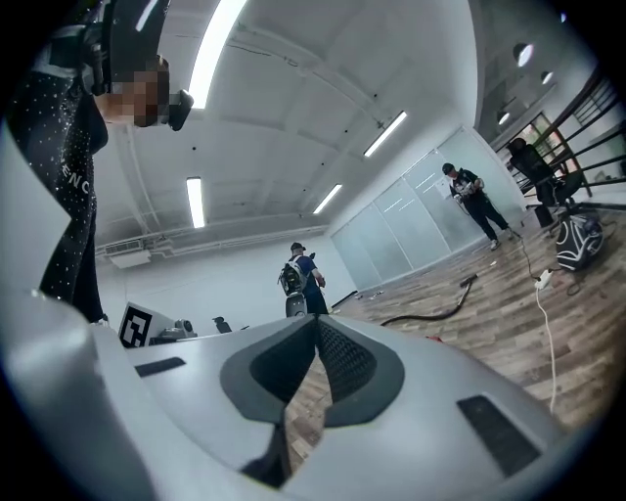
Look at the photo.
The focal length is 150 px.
- Please estimate how far the point at [390, 305] lies from the hose at pixel [438, 317]. Measure in centimeters.
- 126 cm.
- Would you say the hose at pixel [438, 317] is behind the point at [424, 306], depth-wise, from the camera's view?
- No.
- Tell me the distance between the camera and the point at [390, 319]. Measure in centimeters.
- 189 cm.
